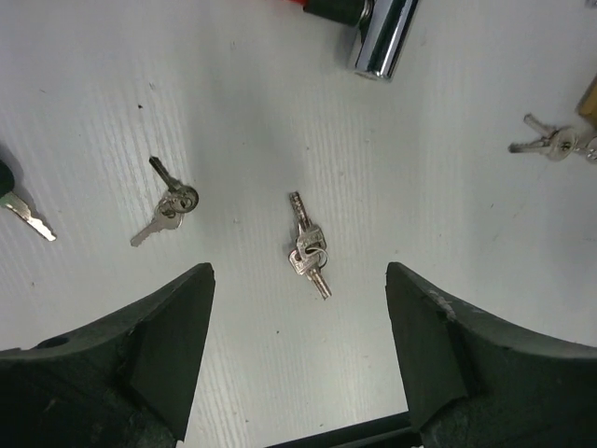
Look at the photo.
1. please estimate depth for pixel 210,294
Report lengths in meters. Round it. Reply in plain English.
Maybe 0.15 m.
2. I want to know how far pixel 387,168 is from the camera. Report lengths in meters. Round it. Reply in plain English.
Roughly 0.21 m.
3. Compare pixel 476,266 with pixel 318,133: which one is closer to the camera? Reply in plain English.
Pixel 318,133 is closest.
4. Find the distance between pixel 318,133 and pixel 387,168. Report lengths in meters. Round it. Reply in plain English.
Straight line: 0.05 m.
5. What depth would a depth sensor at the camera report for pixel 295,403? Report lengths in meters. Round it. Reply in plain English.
Somewhere near 0.27 m.
